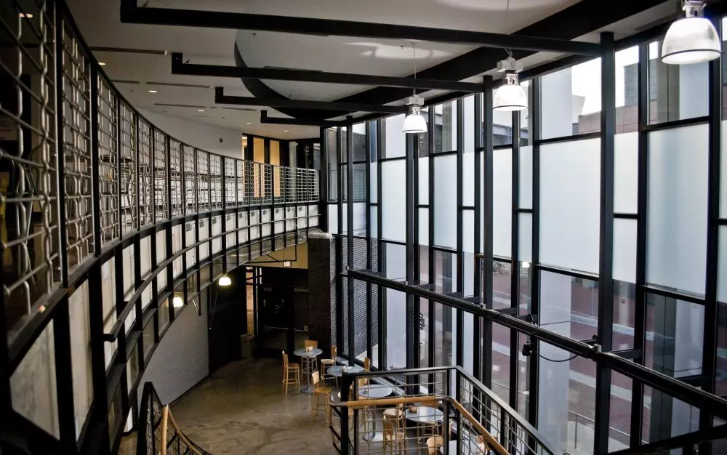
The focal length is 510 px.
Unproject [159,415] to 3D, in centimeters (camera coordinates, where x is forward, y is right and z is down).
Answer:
(386, -153, 141)

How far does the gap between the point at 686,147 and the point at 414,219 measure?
4875mm

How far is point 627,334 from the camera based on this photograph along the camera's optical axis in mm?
5383

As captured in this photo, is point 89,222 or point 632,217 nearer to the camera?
point 89,222

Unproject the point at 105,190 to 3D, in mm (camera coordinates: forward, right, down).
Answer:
(3086, -1546, -220)

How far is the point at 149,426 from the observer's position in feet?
10.9

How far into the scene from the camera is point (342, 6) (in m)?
5.20

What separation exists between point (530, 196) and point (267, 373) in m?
7.69

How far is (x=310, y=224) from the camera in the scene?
11.8 meters

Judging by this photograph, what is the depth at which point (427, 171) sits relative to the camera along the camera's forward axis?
28.7 ft

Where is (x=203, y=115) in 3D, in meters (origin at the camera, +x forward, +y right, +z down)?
(10.33, -3.20, -2.26)

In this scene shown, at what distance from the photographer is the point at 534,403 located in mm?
6641

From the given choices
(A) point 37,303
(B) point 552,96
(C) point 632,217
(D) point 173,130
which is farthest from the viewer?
(D) point 173,130

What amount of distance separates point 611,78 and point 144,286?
15.4 ft

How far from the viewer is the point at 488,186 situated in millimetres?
6930

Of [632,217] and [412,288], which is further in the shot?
[412,288]

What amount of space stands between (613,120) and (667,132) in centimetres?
57

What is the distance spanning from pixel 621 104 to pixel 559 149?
0.97 meters

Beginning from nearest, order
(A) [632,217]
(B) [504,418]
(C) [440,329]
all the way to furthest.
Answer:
(B) [504,418]
(A) [632,217]
(C) [440,329]

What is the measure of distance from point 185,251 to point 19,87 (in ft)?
13.7

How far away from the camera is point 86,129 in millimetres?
2193

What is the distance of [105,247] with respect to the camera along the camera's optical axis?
2.56 meters

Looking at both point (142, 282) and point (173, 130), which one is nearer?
point (142, 282)
